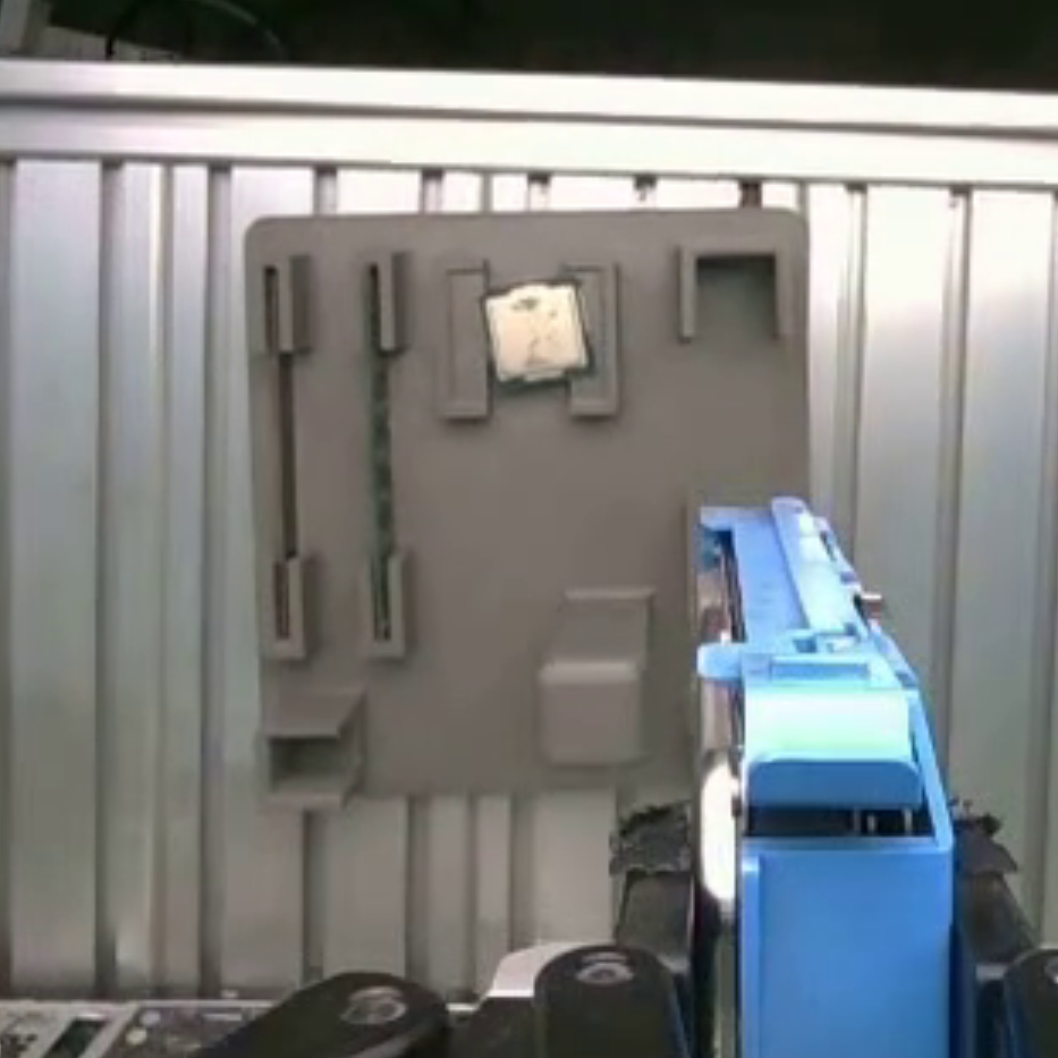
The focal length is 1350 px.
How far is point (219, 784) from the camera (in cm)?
51.0
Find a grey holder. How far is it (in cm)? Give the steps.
Pixel: (501, 406)
Edge pixels: (525, 217), (538, 788)
Span in the image = √((538 − 525)² + (788 − 217)²) = 571 px
True span ≈ 21.5 cm
Distance from the camera = focal length × true span ÷ span in the image = 1350 × 21.5 ÷ 571 = 50.8 cm
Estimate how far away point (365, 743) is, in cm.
50.6
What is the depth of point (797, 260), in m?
0.50
